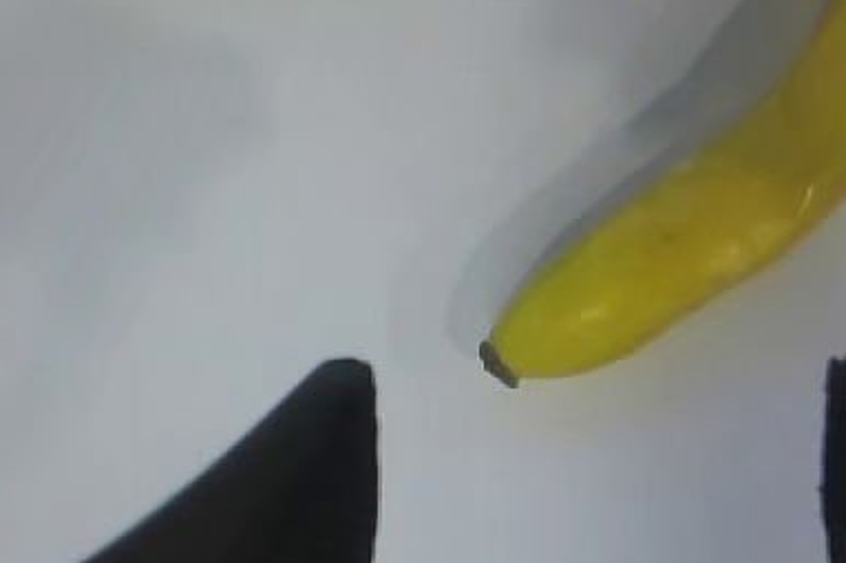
1. Which way must you shift to be aligned with the yellow banana near x=791, y=109: left or right?
right
2. Tool tip moves 300 mm along its heading. Still short of the yellow banana near x=791, y=109 afterwards? Yes or no?
no
